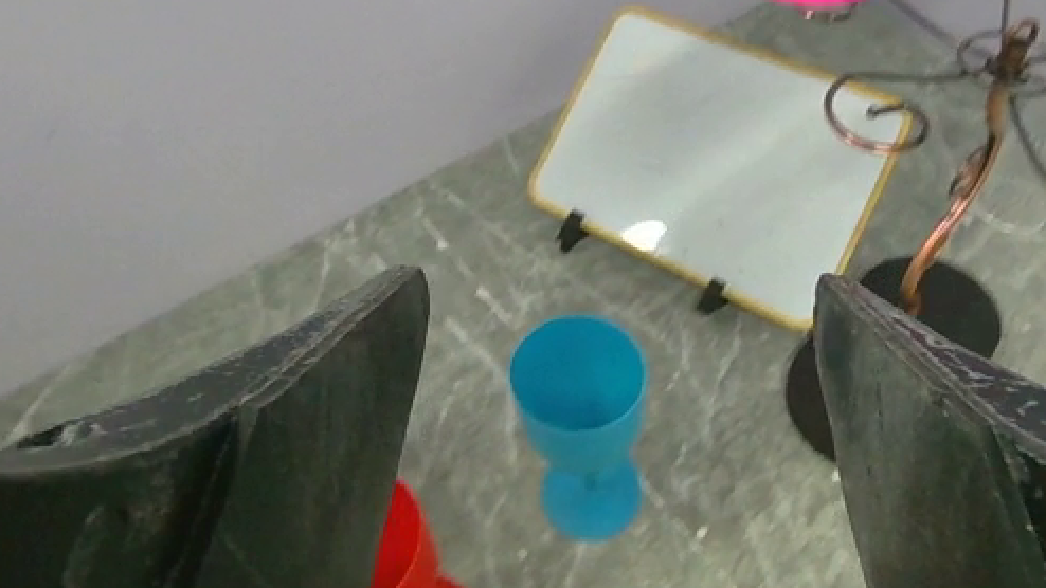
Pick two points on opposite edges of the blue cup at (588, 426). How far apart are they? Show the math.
Real size ≈ 6.8 cm
Edges: (532, 442), (642, 412)
Size in pixels = √((642 − 532)² + (442 − 412)²) = 114 px
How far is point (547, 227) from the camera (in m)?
0.80
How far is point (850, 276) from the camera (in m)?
0.75
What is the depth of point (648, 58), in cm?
78.2
